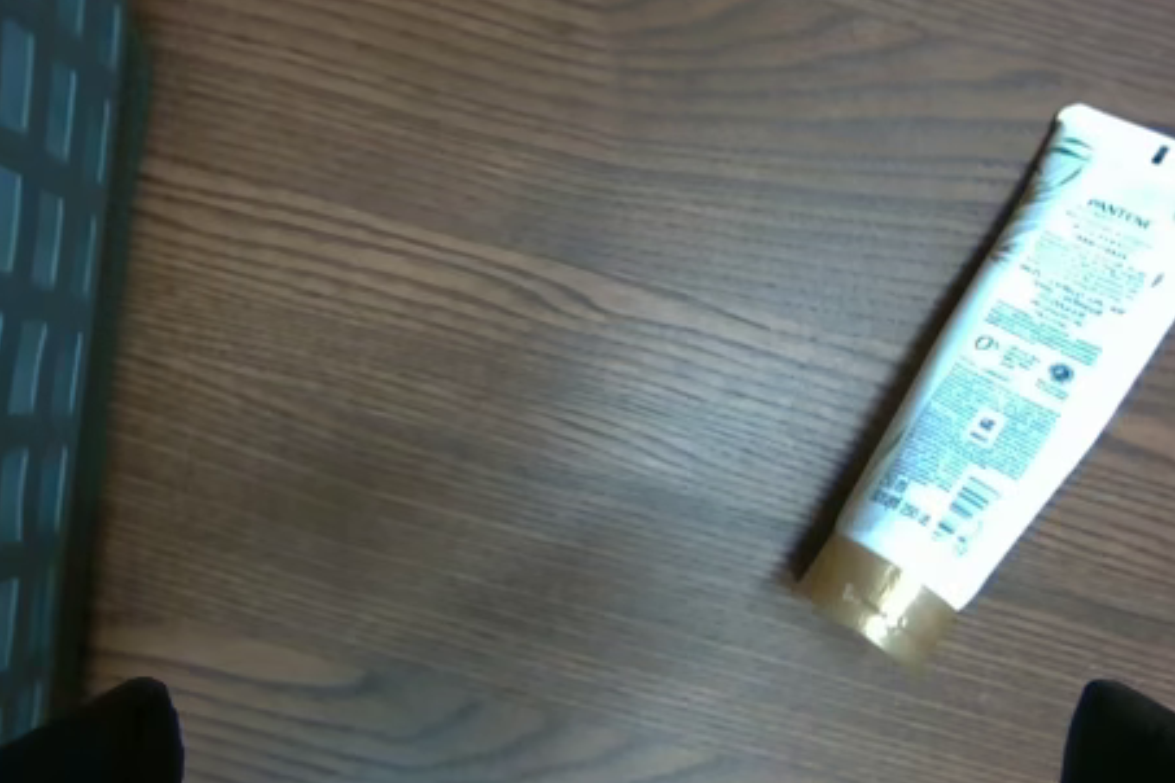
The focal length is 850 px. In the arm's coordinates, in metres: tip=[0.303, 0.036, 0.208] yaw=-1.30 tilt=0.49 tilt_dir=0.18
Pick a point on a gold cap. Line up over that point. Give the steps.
Gold cap: at (859, 587)
Spot straight below the gripper: (575, 540)
Gap right in the image ≈ 0.092 m
Gap up in the image ≈ -0.011 m
Image right, in the arm's axes = (cos(yaw), sin(yaw)) = (cos(-1.30), sin(-1.30)) = (0.267, -0.964)
Image up, in the arm's axes = (-sin(yaw), cos(yaw)) = (0.964, 0.267)
Move = gap right × image right + gap up × image up = 0.092 × (0.267, -0.964) + (-0.011) × (0.964, 0.267) = (0.014, -0.092) m
Target = tip + move = (0.303, 0.036) + (0.014, -0.092) = (0.317, -0.056) m
Length of the move = √(0.014² + (-0.092)²) = 0.093 m
Lined up before the move (within 0.02 m)? 0.093 ≥ 0.02, so no
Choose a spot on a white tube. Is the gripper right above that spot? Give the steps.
White tube: at (1137, 208)
Spot straight below the gripper: (575, 540)
Gap right in the image ≈ 0.193 m
Gap up in the image ≈ 0.118 m
Image right, in the arm's axes = (cos(yaw), sin(yaw)) = (cos(-1.30), sin(-1.30)) = (0.267, -0.964)
Image up, in the arm's axes = (-sin(yaw), cos(yaw)) = (0.964, 0.267)
Move = gap right × image right + gap up × image up = 0.193 × (0.267, -0.964) + 0.118 × (0.964, 0.267) = (0.165, -0.155) m
Target = tip + move = (0.303, 0.036) + (0.165, -0.155) = (0.468, -0.119) m
Length of the move = √(0.165² + (-0.155)²) = 0.226 m
Lined up (within 0.02 m)? 0.226 ≥ 0.02, so no
